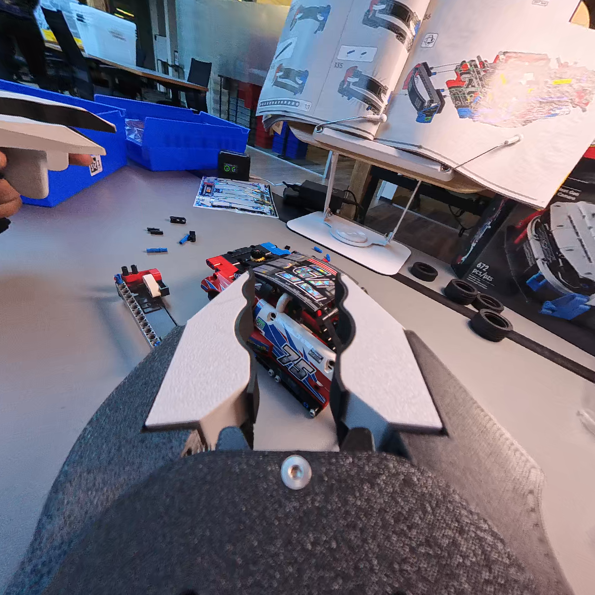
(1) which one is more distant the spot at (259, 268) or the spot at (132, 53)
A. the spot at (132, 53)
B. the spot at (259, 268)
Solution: A
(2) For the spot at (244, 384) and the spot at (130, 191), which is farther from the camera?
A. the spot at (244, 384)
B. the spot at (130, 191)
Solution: B
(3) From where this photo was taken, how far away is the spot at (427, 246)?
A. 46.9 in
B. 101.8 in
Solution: B
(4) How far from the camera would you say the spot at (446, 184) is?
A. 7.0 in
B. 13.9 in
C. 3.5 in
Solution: B
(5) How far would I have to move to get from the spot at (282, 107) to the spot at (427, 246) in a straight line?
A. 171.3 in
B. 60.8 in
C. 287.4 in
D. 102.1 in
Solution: D
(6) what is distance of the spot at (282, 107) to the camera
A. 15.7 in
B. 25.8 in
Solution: A
